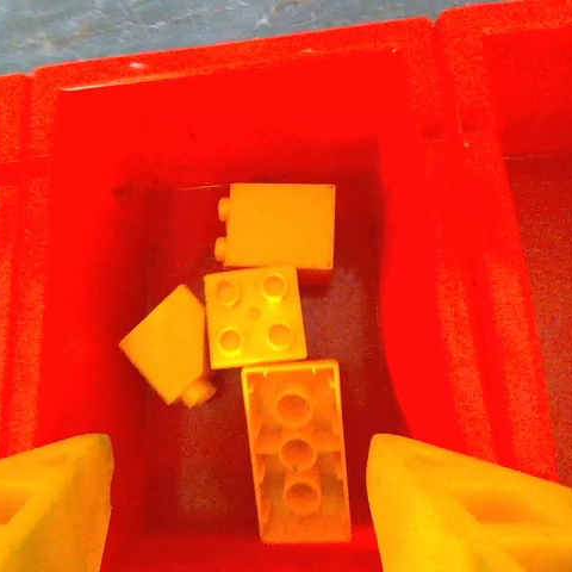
Check: the long yellow lego at (297, 447) lies to the left of the end effector? True or false? False
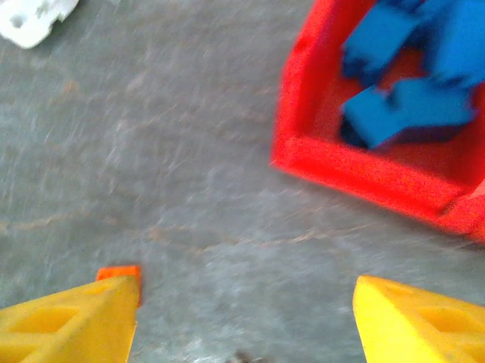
Check: the red bin at (364, 170) lies to the left of the end effector? True or false? False
